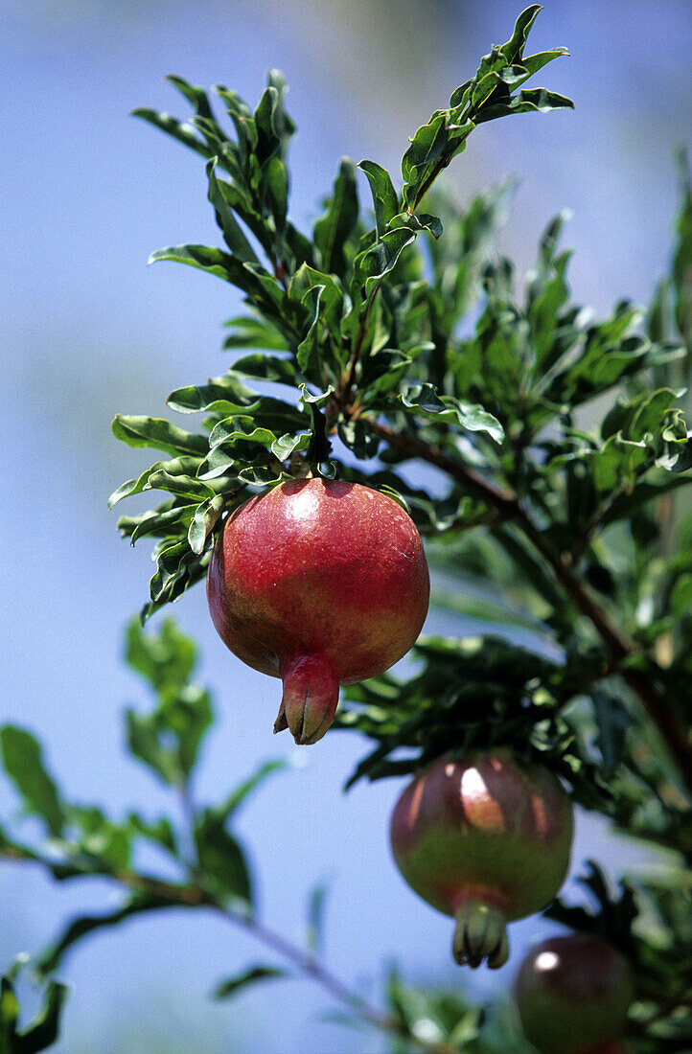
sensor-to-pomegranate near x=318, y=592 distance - 482 mm
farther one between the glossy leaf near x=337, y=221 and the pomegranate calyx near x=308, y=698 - the glossy leaf
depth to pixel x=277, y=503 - 495 mm
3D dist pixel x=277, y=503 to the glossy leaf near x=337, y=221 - 175 mm
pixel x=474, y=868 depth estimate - 553 mm
